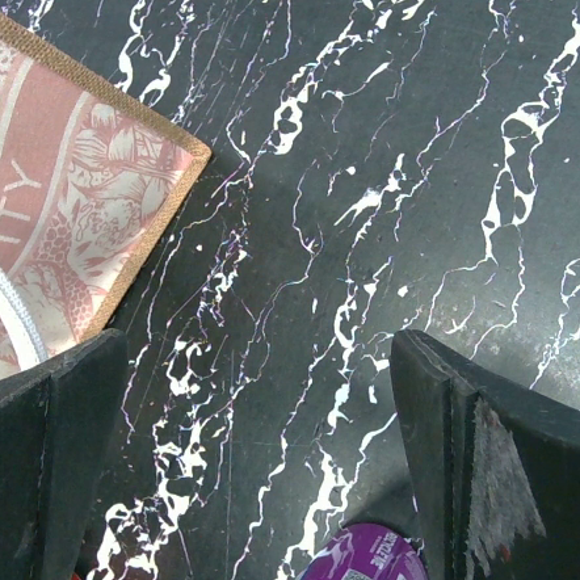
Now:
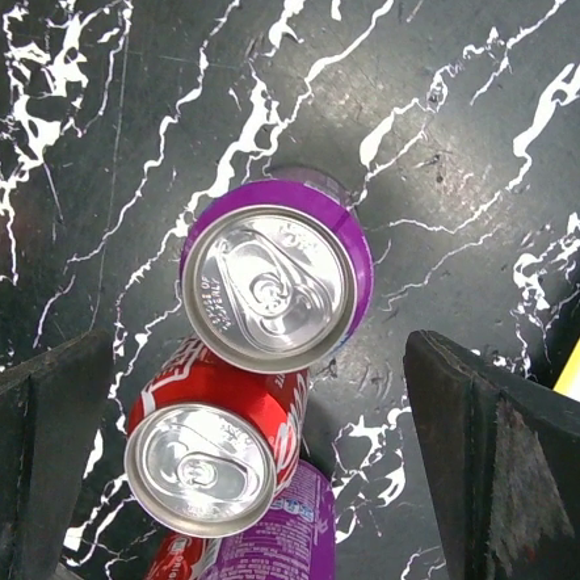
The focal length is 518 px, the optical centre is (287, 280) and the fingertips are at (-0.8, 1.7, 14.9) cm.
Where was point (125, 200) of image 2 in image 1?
[237, 555]
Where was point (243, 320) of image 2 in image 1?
out of view
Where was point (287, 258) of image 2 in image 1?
out of view
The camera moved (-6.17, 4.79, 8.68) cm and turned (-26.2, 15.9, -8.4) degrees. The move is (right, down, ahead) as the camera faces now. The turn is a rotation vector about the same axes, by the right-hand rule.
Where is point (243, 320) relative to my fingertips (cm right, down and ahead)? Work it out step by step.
In image 1: out of view, so can't triangulate
Estimated depth ≈ 16.2 cm
Right of the camera = (x − centre x) × depth / focal length = (243 − 287) × 16.2 / 518 = -1.4 cm
Down from the camera = (y − centre y) × depth / focal length = (320 − 280) × 16.2 / 518 = 1.3 cm
From the fingertips = (right, down, depth) − fingertips = (-1.4, 1.3, 16.2) − (-0.8, 1.7, 14.9) = (-0.6, -0.4, 1.3) cm
Would closing now pinch that exact spot? maybe
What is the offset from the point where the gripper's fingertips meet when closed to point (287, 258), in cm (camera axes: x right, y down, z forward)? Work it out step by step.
In image 1: out of view, so can't triangulate
Estimated depth ≈ 15.5 cm
Right of the camera = (x − centre x) × depth / focal length = (287 − 287) × 15.5 / 518 = 0.0 cm
Down from the camera = (y − centre y) × depth / focal length = (258 − 280) × 15.5 / 518 = -0.7 cm
From the fingertips = (right, down, depth) − fingertips = (0.0, -0.7, 15.5) − (-0.8, 1.7, 14.9) = (0.8, -2.4, 0.6) cm
Would closing now pinch that exact spot? no
